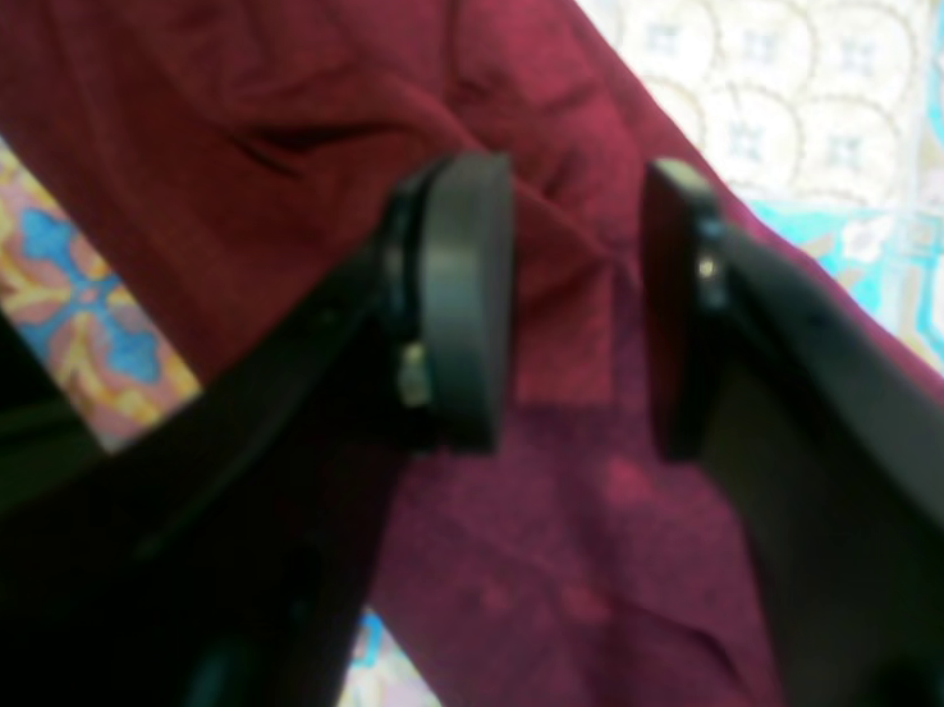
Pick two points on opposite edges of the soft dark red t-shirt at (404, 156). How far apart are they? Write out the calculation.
Physical size ~ 14.8 cm
Edge pixels: (171, 339), (584, 17)
Size in the image = sqrt((584 - 171)**2 + (339 - 17)**2) = 524 px
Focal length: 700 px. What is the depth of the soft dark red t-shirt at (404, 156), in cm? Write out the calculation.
Depth = focal length * physical size / size in the image = 700 * 14.8 / 524 = 19.8 cm
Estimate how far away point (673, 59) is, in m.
0.203
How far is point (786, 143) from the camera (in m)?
0.201
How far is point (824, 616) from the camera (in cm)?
7.0
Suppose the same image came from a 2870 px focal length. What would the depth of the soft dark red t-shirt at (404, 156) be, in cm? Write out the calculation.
Depth = focal length * physical size / size in the image = 2870 * 14.8 / 524 = 81.1 cm
